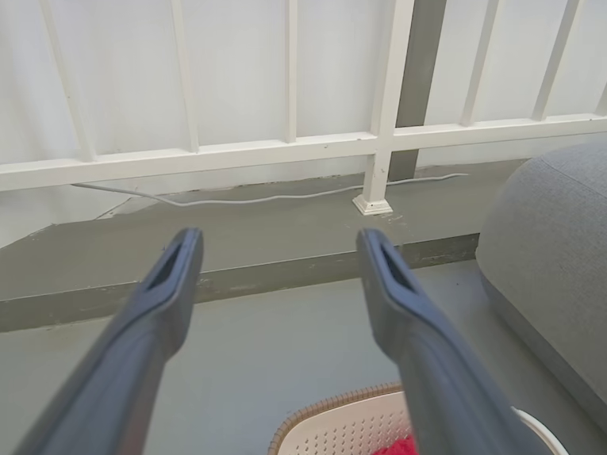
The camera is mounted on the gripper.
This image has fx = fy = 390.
Could you estimate how far point 545,231 is from the camera? -> 0.552 m
Tell me which of point 58,57 and point 396,36 is more distant from the lens. -> point 396,36
What's the additional depth of point 253,205 compared with point 78,115? -> 0.278 m
